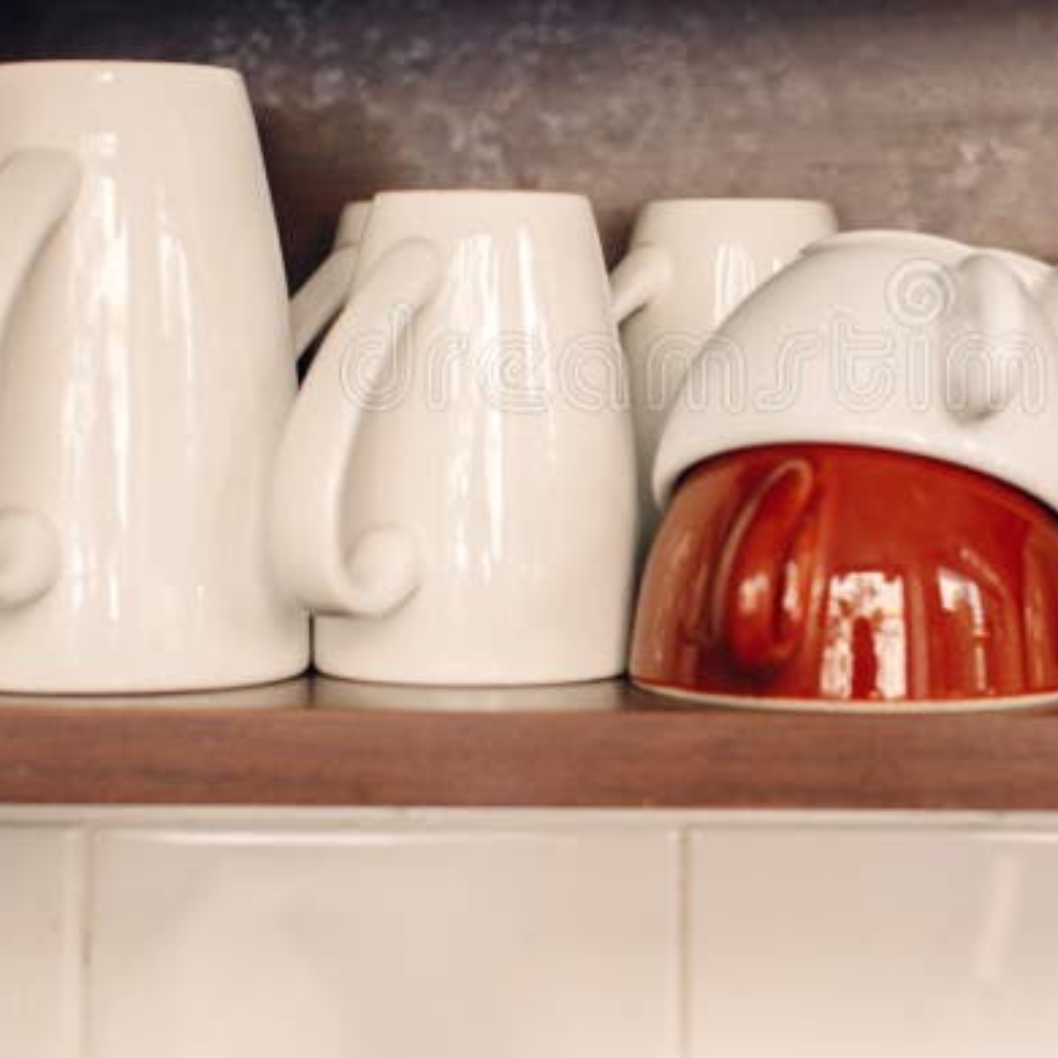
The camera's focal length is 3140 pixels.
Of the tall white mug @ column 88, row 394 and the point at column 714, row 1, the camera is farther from the point at column 714, row 1.
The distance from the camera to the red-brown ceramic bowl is 73.6 centimetres.
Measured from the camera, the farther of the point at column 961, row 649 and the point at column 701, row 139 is the point at column 701, row 139.
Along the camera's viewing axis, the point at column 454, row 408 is 77.8 centimetres out.
